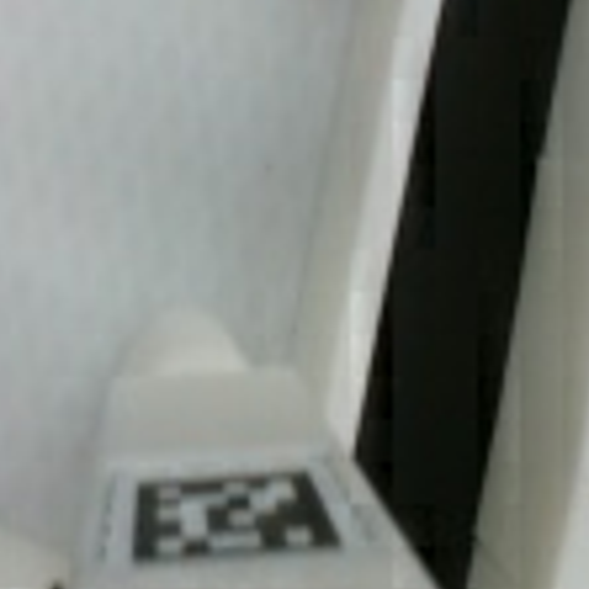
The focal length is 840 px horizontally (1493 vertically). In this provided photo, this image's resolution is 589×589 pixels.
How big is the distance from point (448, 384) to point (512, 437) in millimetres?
14

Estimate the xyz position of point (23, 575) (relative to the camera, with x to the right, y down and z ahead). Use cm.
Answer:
(-5.3, 3.1, 16.0)

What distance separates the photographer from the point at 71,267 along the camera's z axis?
16.6cm

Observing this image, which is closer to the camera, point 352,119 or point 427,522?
point 352,119

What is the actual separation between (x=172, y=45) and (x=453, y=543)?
0.090 metres

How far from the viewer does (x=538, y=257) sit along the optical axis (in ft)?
0.626

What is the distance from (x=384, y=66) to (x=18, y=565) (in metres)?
0.089

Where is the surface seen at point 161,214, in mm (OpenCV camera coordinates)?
(-27, -9, 169)

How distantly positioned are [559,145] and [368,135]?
55mm

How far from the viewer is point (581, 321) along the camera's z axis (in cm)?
17.5

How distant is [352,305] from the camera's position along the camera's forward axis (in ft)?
0.502

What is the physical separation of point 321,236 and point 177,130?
0.032m

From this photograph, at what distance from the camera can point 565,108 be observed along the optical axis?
0.620 feet

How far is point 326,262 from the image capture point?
0.167 meters

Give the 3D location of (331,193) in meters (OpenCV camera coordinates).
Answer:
(0.007, -0.012, 0.172)

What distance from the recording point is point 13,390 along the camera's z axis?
0.541 ft

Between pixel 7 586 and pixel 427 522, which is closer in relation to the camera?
pixel 7 586

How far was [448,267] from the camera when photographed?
191 millimetres

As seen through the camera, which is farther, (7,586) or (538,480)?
(538,480)

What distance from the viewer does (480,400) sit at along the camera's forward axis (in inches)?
7.71
